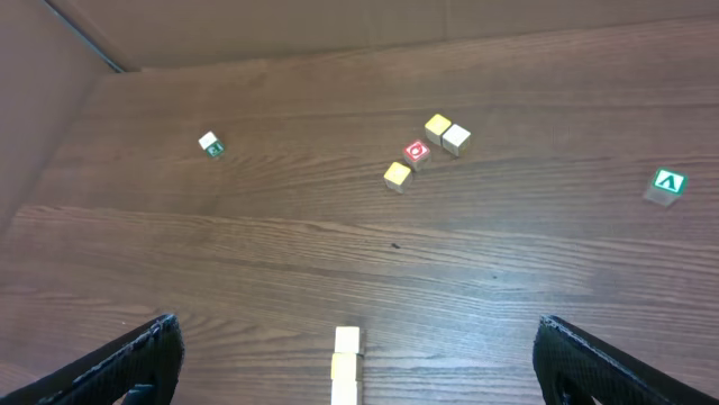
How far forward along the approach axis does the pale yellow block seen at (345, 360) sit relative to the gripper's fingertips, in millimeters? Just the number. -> 243
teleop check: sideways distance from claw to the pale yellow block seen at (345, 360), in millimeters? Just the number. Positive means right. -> -15
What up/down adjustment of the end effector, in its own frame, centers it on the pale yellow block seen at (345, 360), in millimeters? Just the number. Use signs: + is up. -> -281
